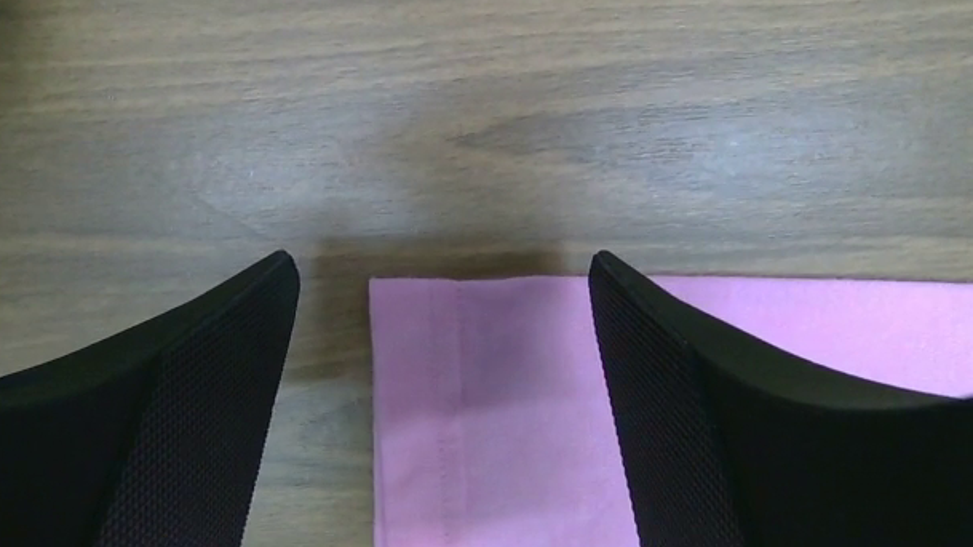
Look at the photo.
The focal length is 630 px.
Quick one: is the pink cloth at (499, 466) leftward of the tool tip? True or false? False.
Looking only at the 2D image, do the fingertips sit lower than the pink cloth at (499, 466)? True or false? False.
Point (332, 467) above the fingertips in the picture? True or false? False.
